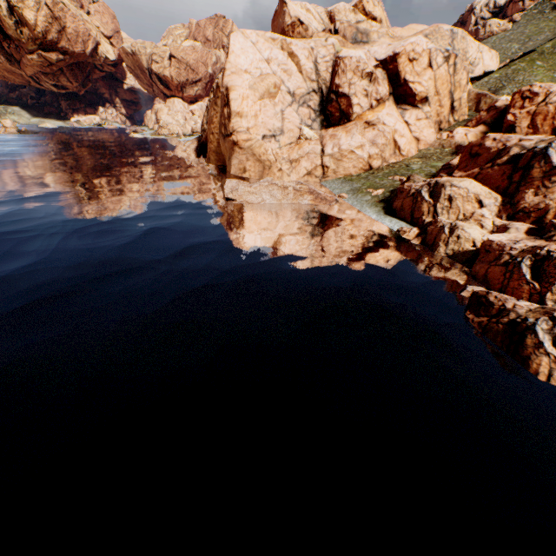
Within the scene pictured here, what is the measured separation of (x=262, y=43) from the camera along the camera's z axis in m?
44.7

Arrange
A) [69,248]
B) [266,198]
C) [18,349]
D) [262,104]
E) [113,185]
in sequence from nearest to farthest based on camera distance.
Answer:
1. [18,349]
2. [69,248]
3. [266,198]
4. [113,185]
5. [262,104]

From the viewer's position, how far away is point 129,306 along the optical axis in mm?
13148

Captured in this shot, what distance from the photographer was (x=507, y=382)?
10.7 m

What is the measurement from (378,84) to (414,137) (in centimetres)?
1028

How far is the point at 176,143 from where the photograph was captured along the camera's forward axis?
245ft

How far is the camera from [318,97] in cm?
4862

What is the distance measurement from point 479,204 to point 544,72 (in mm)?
59266

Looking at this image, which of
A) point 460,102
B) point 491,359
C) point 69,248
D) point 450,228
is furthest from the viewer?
point 460,102

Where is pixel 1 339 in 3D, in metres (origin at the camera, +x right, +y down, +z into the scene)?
(-10.77, 2.38, 10.82)

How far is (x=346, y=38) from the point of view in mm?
50906

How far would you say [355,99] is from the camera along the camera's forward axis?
44.9m

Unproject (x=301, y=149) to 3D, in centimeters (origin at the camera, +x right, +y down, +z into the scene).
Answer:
(376, -2018, 4378)

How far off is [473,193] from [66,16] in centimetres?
11727

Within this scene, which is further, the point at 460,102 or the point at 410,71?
the point at 460,102

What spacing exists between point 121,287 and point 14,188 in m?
25.5

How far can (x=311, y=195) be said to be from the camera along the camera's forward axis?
31.1 meters

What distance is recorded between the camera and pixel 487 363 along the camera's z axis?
37.7ft

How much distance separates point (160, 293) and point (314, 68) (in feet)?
166

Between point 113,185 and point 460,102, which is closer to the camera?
point 113,185

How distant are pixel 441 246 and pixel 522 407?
13.6 meters

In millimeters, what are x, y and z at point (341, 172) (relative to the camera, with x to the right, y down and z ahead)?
(9475, -15662, 41250)

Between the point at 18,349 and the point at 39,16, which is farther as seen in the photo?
the point at 39,16
